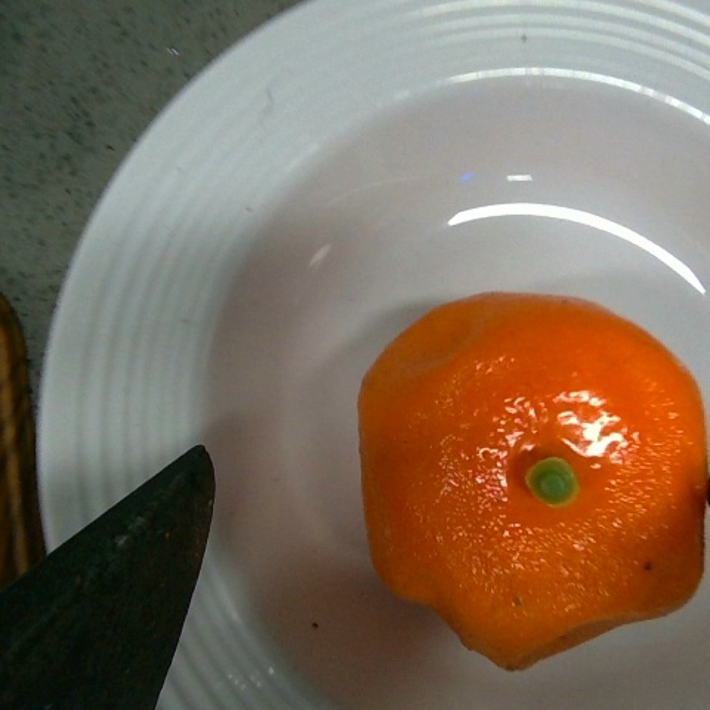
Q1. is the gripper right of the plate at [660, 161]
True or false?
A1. False

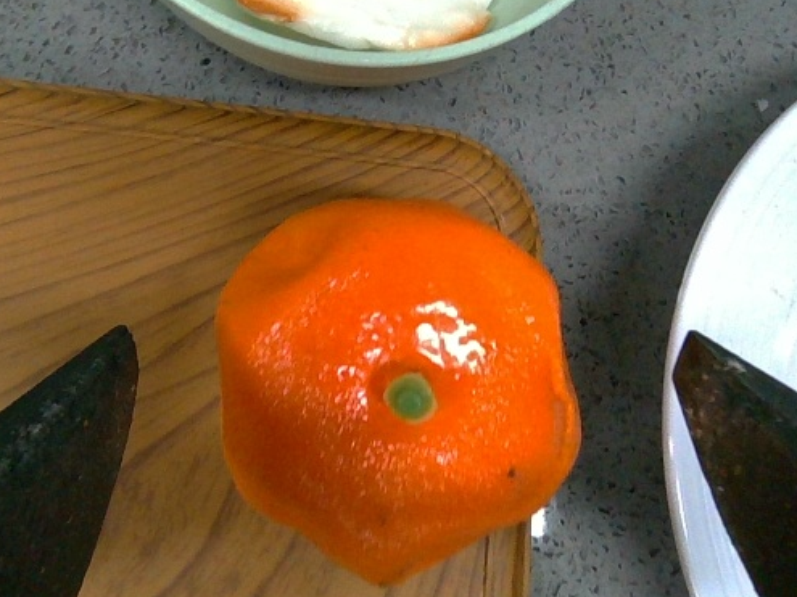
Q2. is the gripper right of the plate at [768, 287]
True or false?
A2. False

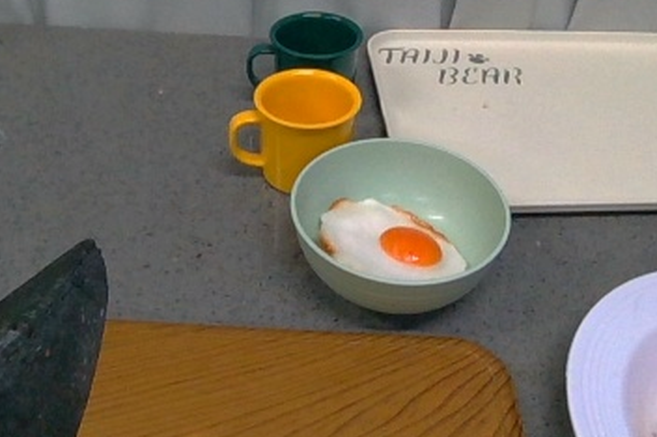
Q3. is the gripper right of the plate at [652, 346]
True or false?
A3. False

